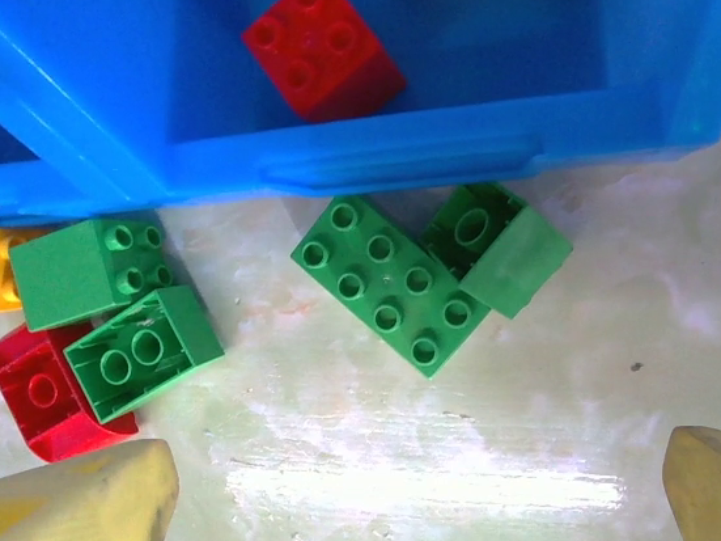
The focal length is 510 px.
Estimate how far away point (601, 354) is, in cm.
17.4
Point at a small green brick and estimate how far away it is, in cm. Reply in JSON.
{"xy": [162, 337], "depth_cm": 18.4}
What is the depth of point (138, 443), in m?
0.09
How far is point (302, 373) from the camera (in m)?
0.20
